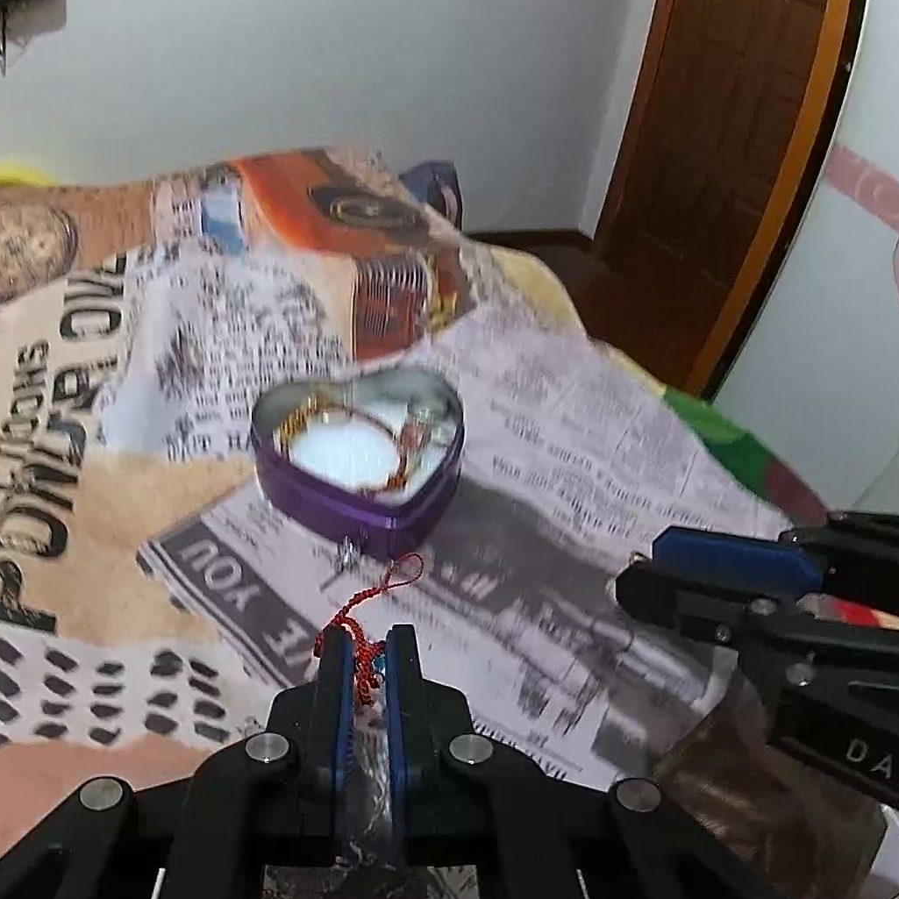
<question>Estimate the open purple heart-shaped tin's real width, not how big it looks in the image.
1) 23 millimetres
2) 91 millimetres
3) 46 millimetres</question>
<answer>2)</answer>
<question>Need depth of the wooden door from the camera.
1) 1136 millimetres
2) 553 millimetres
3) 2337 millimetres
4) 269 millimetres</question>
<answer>1)</answer>
